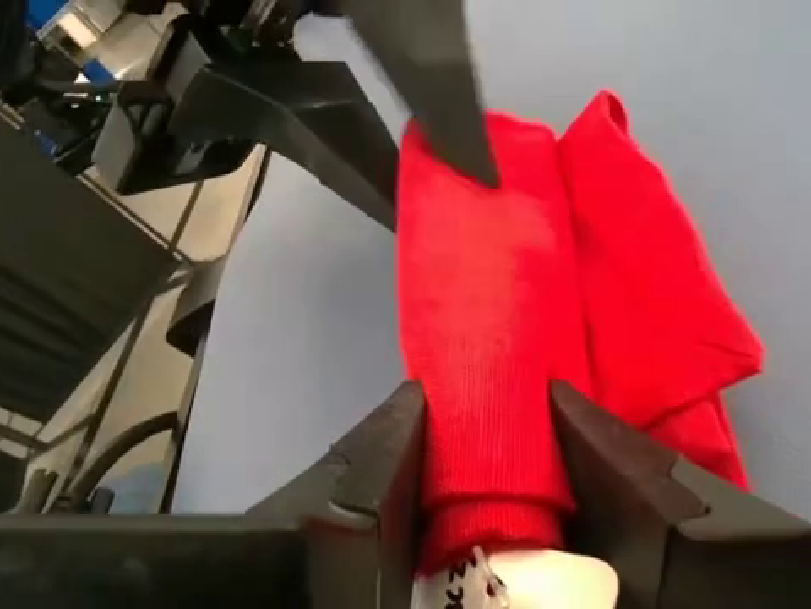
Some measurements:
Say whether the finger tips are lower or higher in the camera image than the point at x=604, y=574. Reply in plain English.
The finger tips are higher in the camera image.
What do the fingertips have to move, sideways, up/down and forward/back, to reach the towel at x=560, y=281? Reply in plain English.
To get to the towel at x=560, y=281: 0.6 inches right, 0.8 inches up and 0.4 inches forward.
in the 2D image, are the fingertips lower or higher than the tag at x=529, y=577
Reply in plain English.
In the 2D image, the fingertips appear higher than the tag at x=529, y=577.
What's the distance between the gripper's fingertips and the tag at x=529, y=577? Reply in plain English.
Around 1.5 inches, I'd say.
